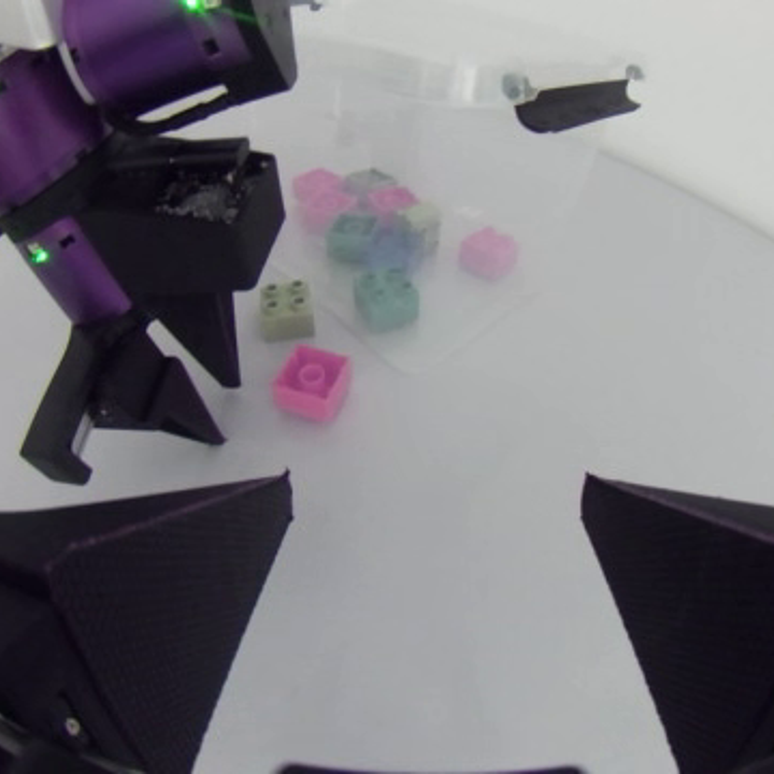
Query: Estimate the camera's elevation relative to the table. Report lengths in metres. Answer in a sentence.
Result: It's 0.210 metres up.
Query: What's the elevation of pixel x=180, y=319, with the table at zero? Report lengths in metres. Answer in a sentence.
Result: Its height is 0.053 metres.
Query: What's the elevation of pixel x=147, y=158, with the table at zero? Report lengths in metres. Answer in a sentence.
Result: Its height is 0.154 metres.
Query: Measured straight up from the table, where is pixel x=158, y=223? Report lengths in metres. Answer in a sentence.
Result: Its height is 0.140 metres.
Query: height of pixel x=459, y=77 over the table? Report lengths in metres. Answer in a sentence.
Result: It's 0.173 metres up.
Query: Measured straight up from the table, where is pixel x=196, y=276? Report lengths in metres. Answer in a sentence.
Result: Its height is 0.120 metres.
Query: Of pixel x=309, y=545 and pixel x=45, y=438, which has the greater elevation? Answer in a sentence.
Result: Pixel x=45, y=438 is higher.
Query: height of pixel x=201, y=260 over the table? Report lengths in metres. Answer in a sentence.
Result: It's 0.127 metres up.
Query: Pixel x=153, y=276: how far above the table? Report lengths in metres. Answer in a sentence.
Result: It's 0.120 metres up.
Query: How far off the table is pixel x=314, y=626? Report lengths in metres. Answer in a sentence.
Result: Its height is 0.000 metres.
